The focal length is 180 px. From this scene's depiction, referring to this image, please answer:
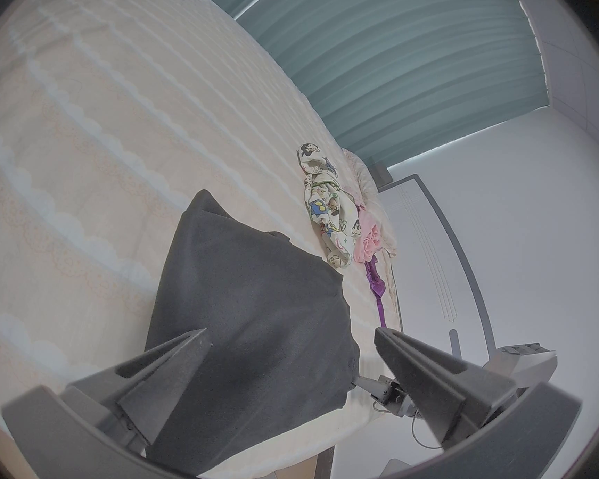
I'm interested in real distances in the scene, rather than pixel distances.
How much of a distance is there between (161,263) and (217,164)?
0.449 feet

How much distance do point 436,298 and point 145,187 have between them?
1099mm

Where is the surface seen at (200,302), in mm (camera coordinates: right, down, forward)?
(-70, 45, 112)

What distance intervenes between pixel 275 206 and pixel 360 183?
86.9 cm

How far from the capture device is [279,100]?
1.624 ft

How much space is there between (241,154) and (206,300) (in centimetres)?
21.2

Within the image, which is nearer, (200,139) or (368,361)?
(200,139)

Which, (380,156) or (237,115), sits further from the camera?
(380,156)

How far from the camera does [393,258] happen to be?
1044 mm

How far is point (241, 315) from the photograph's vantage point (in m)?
0.13

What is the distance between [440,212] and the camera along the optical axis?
3.298ft

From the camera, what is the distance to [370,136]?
1.43m

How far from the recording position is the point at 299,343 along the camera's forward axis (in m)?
0.17

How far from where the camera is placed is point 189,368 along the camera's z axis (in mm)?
64

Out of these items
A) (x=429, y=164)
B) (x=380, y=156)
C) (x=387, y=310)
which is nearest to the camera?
(x=387, y=310)

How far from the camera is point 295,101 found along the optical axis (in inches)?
26.34

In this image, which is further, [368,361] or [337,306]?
[368,361]

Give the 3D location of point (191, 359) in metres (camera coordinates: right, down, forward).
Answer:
(-0.051, 0.057, 0.067)

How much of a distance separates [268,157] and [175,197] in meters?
0.20

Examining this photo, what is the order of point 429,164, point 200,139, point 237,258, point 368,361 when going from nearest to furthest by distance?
point 237,258 → point 200,139 → point 368,361 → point 429,164

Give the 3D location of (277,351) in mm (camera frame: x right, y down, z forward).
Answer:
(-20, 102, 147)

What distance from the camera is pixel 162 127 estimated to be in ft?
0.47

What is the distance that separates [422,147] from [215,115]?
186.2 cm
